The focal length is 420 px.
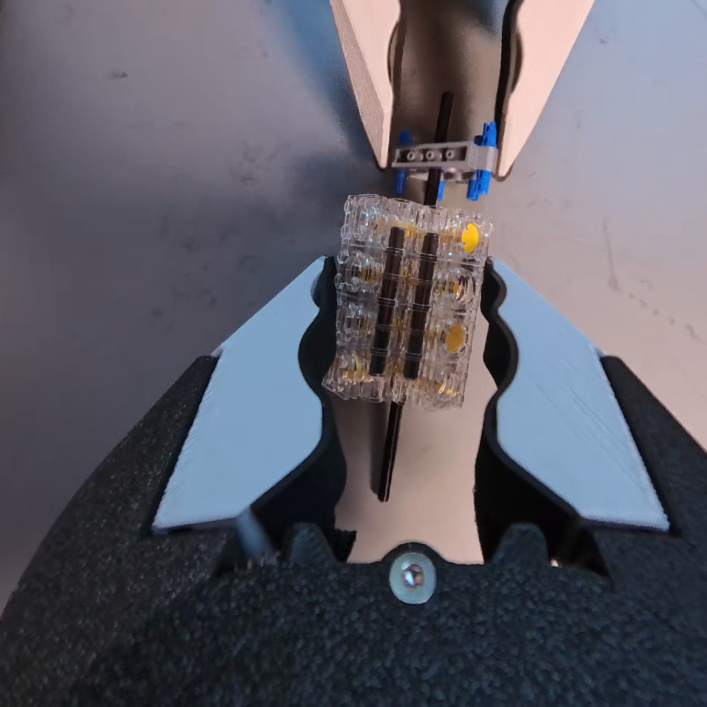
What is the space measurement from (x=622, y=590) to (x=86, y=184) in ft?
0.699

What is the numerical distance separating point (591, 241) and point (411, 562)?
0.506 feet

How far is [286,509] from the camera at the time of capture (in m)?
0.071

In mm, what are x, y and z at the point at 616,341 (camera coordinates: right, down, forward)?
(109, -6, 159)

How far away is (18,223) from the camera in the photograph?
18.2cm

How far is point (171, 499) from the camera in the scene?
7.2cm

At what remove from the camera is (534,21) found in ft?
0.353

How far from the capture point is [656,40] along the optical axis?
6.01 inches

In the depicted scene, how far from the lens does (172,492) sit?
0.240 feet

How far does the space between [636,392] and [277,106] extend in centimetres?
16.9

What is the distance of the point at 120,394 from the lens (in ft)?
0.591

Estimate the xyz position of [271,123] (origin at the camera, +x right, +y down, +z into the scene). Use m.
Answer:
(-0.033, -0.097, 0.172)

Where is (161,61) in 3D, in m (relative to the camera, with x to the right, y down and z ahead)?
(-0.078, -0.122, 0.175)

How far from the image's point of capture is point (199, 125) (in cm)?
17.5

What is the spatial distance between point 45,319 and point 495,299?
171 mm

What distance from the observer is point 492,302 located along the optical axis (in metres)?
0.117

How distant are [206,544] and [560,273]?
0.505ft
